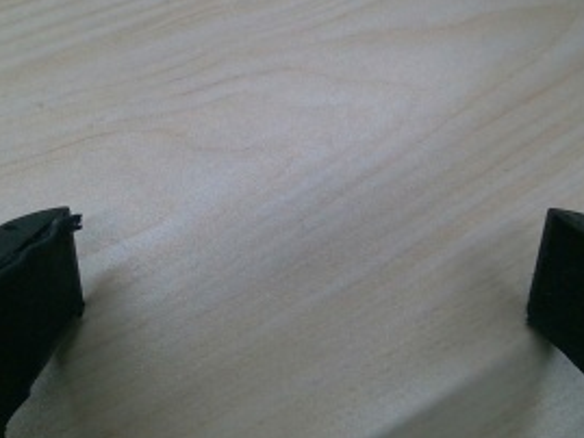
**Who's farther from the camera here, point (569, 298) or point (489, 241)?**
point (489, 241)

**How far back from the lens is point (298, 282)? (in mm)**
101 millimetres

**Is point (216, 7) or point (565, 434) the nearer one?**
point (565, 434)

**what depth is point (365, 423) at
(in mm)**
90 millimetres

**Report the depth value at point (35, 92). (in mm)**
118 millimetres

